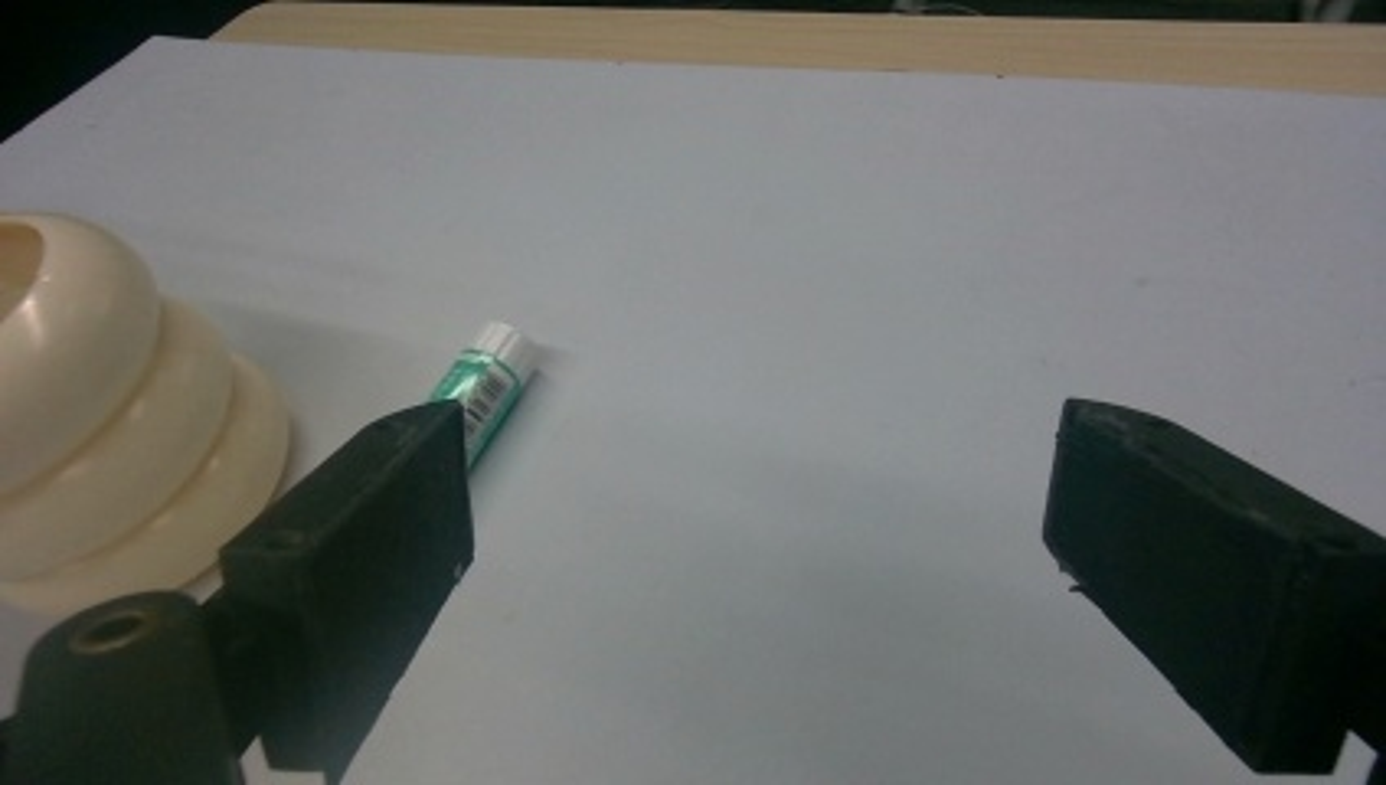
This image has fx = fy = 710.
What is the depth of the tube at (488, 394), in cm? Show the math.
True span: about 2.6 cm
Edge pixels: (448, 367), (511, 409)
Span in pixels = sqrt((511 - 448)^2 + (409 - 367)^2) = 76 px
Distance from the camera = focal length * true span / span in pixels = 710 * 2.6 / 76 = 24.3 cm
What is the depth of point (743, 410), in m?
0.243
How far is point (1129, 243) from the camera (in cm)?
25.5
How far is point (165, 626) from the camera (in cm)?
5.8
